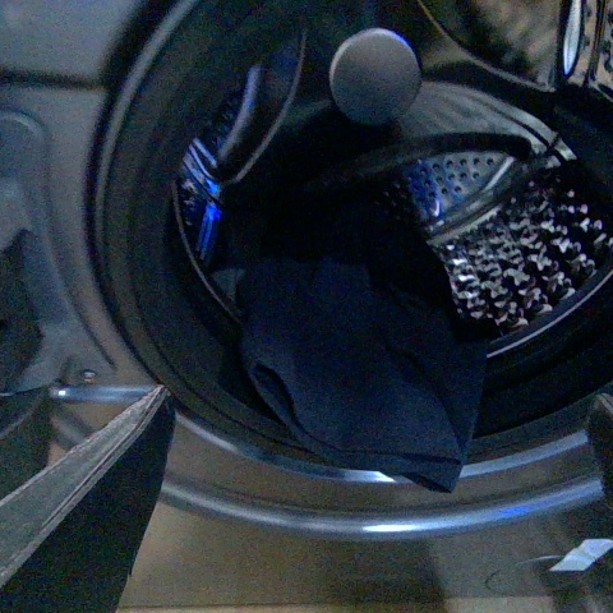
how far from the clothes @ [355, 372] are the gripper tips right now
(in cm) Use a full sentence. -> The separation between the fingertips and the clothes @ [355, 372] measures 30.1 cm.
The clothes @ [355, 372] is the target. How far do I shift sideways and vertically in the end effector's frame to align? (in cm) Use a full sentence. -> Aligning the claw with the clothes @ [355, 372] in the gripper's own frame takes 1.1 cm right and 17.4 cm down.
